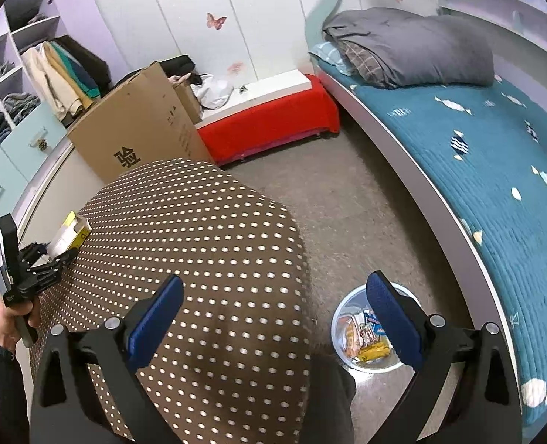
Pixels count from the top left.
For the spot at x=408, y=308 versus the spot at x=291, y=272, closer to the camera is the spot at x=408, y=308.
From the lens, the spot at x=353, y=24 is about 78.1cm away.
In this photo, of the spot at x=189, y=149 and the spot at x=272, y=69, the one closer to the camera is the spot at x=189, y=149.
Relative to the camera, the spot at x=133, y=57 sits at a depth of 94.2cm.
By my estimate, the spot at x=271, y=189 is 122.6cm from the camera.
The direct distance between the spot at x=408, y=308 and the spot at x=291, y=272 works out to 10.3cm.
